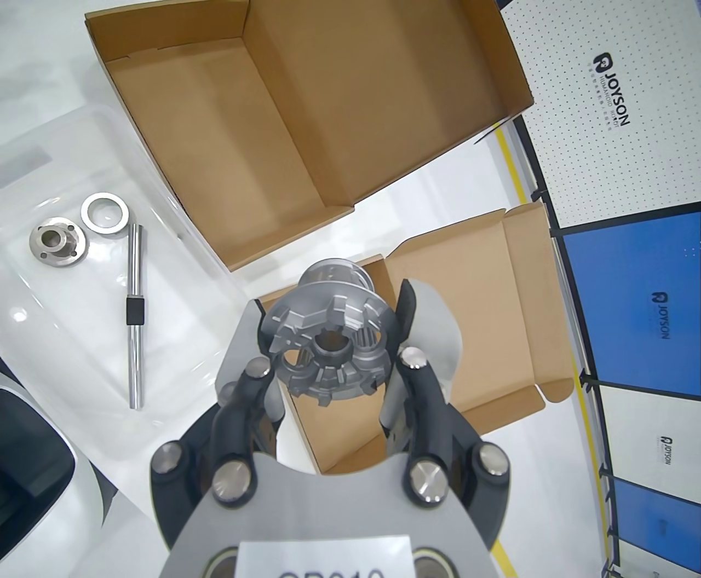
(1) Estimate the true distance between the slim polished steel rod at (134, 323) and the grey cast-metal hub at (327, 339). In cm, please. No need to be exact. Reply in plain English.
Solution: About 31cm, straight-line.
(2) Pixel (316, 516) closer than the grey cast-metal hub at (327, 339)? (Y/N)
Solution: Y
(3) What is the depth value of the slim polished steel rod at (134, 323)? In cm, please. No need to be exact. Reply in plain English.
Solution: Maybe 31cm.
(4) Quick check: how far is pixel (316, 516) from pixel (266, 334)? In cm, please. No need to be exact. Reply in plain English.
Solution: roughly 7cm
